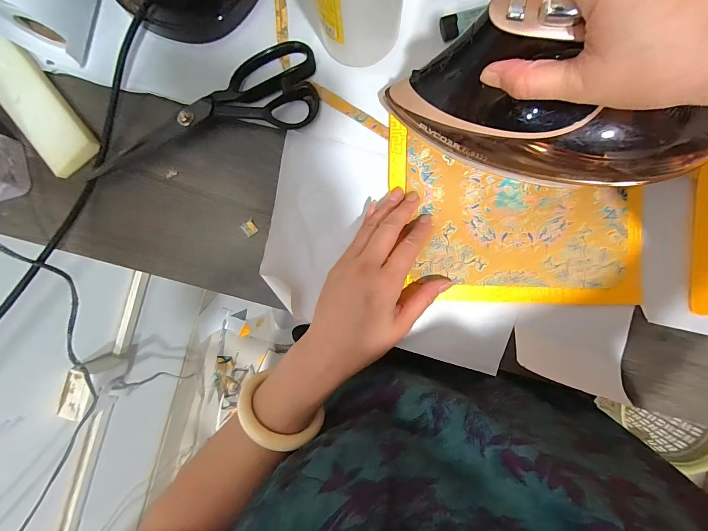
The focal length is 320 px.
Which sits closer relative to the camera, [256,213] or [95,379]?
[256,213]

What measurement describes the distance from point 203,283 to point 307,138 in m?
0.182

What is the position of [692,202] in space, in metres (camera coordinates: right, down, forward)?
(0.314, -0.058, 0.298)

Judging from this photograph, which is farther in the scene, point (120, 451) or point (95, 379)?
point (120, 451)

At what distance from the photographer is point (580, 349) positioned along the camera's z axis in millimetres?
297

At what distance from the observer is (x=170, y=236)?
1.094 feet

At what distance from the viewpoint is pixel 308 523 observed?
175mm

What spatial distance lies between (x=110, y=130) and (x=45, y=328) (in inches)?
13.30

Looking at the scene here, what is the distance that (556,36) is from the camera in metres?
0.178

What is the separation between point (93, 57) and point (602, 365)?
0.594 m

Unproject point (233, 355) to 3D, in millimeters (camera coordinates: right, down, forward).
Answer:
(-382, 284, 1015)

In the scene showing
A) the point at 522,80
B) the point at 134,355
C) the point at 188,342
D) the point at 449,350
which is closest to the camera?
the point at 522,80

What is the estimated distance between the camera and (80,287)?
514mm

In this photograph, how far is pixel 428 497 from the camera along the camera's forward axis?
181mm

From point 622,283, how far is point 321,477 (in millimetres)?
307

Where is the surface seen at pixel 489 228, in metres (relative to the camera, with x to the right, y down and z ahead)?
(0.128, -0.035, 0.304)

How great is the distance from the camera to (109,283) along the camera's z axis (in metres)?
0.573

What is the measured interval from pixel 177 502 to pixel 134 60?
43.3cm

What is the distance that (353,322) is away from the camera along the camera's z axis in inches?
10.01

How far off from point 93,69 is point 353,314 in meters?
0.382

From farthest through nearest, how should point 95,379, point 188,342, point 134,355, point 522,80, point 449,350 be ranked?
point 188,342, point 134,355, point 95,379, point 449,350, point 522,80

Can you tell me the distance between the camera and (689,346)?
29.6cm
